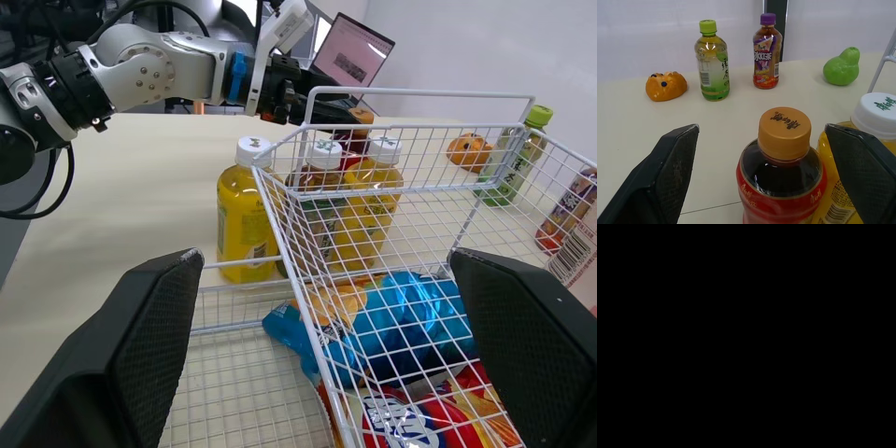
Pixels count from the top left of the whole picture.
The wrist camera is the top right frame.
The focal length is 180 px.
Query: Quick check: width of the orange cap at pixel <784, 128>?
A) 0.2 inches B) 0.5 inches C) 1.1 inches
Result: C)
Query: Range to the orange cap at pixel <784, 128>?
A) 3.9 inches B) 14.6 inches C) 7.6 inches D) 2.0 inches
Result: A)
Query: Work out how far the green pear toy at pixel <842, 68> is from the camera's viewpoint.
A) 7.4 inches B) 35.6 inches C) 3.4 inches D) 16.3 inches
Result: D)
